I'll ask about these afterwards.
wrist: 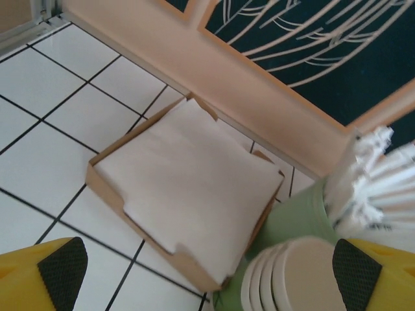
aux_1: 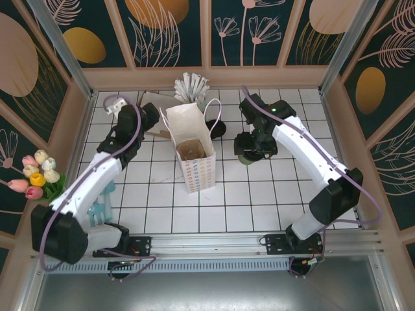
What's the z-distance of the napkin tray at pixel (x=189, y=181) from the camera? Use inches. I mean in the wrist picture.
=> Estimated at 13.6 inches.
